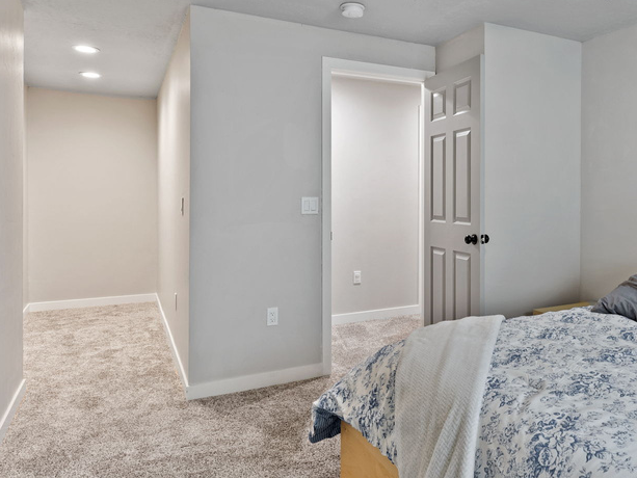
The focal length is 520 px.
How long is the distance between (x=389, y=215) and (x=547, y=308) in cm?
197

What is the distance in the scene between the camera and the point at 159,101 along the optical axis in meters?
5.46

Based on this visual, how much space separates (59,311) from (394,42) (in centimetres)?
430

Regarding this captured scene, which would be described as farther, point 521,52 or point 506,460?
point 521,52

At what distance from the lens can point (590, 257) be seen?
135 inches

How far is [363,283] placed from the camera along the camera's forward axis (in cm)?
494

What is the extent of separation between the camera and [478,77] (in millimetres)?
3073

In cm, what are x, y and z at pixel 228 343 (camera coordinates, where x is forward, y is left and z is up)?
(329, 52, -63)

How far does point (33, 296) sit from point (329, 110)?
3.97m

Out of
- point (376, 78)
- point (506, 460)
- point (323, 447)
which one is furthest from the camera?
point (376, 78)

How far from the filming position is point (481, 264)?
3172 mm

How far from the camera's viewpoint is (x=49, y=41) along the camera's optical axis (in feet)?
13.1

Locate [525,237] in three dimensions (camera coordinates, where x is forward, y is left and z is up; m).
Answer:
(3.34, -1.41, 0.01)

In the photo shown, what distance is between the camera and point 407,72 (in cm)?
361

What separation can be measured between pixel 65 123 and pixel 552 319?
17.3ft

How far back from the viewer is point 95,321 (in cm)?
523

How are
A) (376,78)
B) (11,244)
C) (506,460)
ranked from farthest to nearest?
1. (376,78)
2. (11,244)
3. (506,460)

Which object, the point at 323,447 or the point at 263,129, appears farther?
the point at 263,129

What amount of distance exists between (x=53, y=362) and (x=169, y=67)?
7.74 ft

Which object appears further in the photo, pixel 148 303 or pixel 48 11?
pixel 148 303

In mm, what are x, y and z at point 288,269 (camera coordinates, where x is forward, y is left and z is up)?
(3408, 173, -195)

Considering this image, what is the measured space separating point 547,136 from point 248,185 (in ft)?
6.68

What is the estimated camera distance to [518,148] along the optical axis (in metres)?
3.28
